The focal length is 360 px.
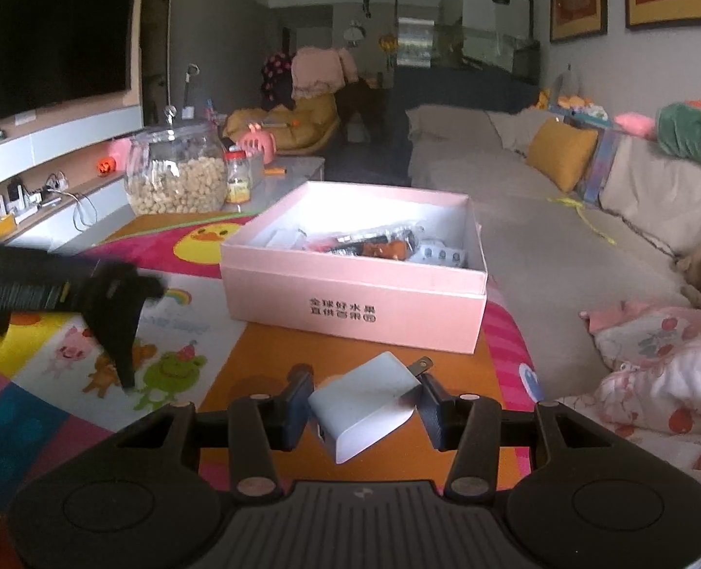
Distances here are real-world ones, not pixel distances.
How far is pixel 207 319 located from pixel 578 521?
0.30m

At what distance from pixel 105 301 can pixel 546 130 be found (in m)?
1.56

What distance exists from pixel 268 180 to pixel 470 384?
3.622ft

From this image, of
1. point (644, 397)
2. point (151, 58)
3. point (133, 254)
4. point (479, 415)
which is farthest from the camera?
point (151, 58)

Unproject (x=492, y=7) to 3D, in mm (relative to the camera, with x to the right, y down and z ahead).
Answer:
(1060, -2148, 2018)

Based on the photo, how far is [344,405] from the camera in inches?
4.50

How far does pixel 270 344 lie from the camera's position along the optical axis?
26.5 cm

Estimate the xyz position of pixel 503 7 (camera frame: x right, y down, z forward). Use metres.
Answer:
(1.122, -2.112, 1.956)

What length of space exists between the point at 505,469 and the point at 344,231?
322 mm

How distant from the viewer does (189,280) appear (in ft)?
1.14

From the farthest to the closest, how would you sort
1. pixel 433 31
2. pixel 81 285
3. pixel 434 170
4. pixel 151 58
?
pixel 151 58 > pixel 433 31 > pixel 434 170 > pixel 81 285

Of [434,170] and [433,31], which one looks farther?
[433,31]

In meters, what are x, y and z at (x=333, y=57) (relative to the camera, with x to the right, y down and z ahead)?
(-0.138, -1.668, 2.290)

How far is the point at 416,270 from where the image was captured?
0.23m

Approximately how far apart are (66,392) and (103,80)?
278.1 cm

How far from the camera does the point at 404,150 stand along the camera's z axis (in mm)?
2145

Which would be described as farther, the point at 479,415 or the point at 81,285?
the point at 81,285

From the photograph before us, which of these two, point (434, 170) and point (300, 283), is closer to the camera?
point (300, 283)

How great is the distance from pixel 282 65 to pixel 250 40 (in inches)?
90.57

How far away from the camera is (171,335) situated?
0.887ft

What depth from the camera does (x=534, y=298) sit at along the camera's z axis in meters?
0.46

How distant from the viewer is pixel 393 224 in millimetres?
413

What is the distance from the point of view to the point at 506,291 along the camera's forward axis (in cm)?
47.8
